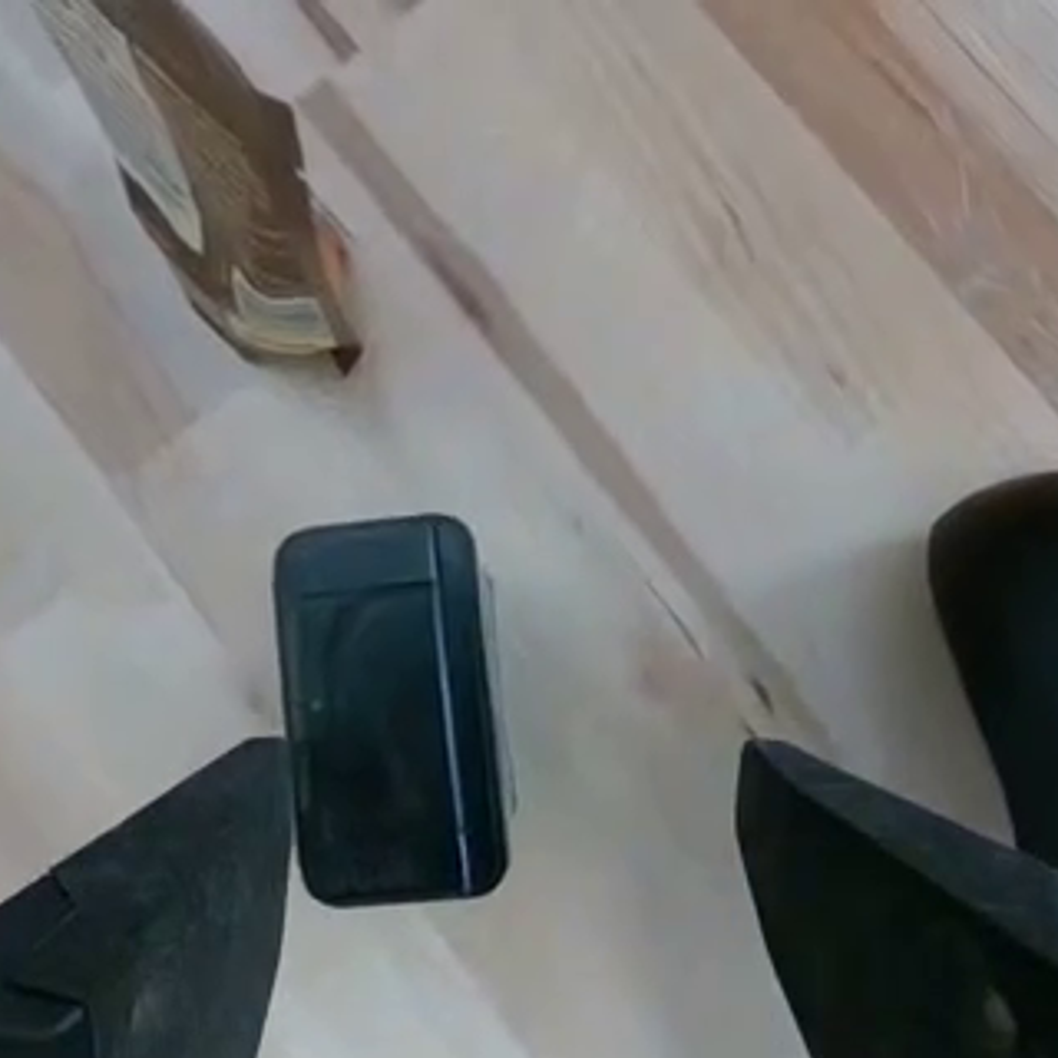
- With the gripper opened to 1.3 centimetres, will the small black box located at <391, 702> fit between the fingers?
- no
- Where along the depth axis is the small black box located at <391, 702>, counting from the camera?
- about 15.8 centimetres
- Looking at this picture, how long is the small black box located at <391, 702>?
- about 5.7 centimetres
